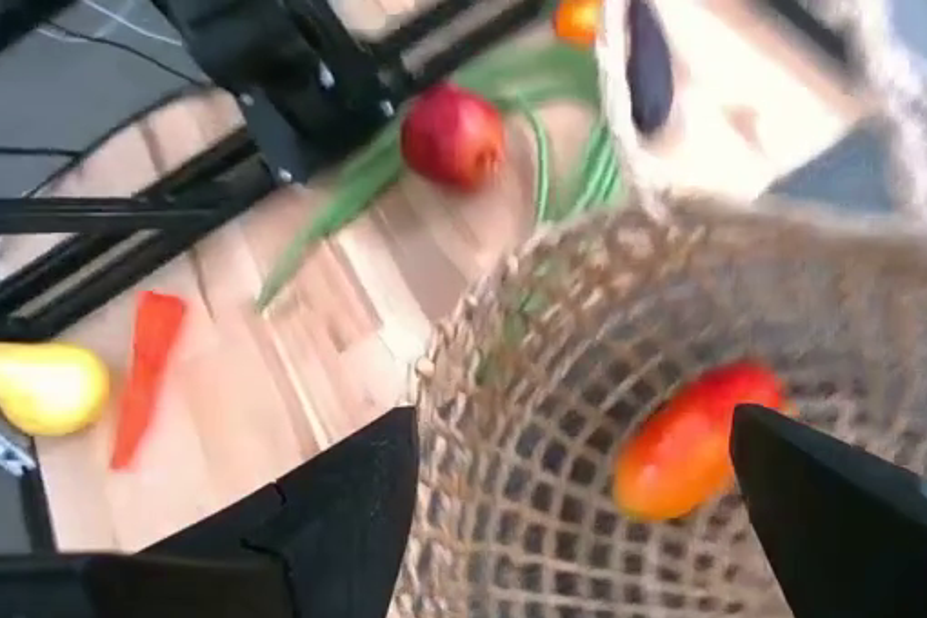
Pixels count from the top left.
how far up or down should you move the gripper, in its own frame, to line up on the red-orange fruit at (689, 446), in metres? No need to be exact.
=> down 0.12 metres
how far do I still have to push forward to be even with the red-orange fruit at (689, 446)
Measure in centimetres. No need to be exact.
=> about 19 centimetres
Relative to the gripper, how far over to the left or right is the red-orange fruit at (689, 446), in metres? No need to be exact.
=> right 0.08 metres
